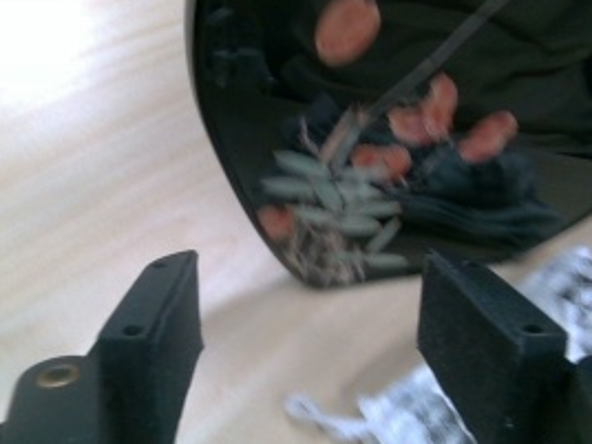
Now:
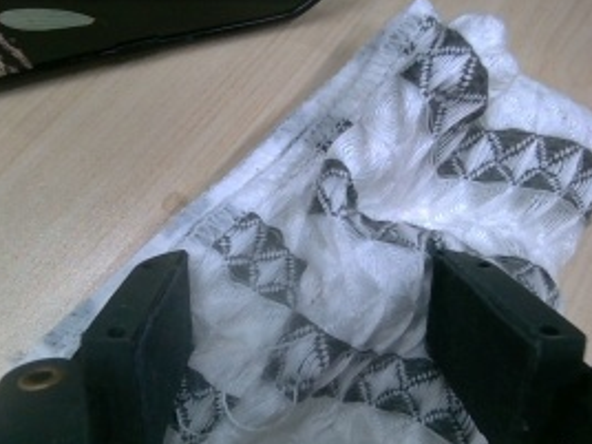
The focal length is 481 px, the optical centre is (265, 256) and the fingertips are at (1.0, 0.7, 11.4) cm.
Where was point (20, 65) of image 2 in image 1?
[359, 278]
